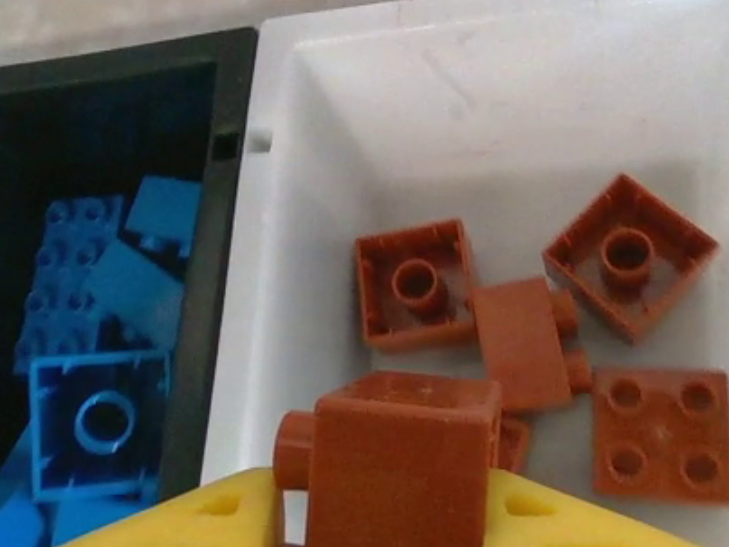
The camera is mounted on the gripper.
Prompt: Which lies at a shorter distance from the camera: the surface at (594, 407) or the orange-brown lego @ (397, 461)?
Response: the orange-brown lego @ (397, 461)

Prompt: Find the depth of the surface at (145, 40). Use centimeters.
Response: 29.9 cm

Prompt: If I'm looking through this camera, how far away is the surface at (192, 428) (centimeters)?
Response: 15.0 cm

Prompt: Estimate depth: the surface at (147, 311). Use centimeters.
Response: 21.5 cm

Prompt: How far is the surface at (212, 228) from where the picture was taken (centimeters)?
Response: 16.4 cm

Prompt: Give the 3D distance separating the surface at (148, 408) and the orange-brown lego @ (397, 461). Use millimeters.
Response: 111 mm

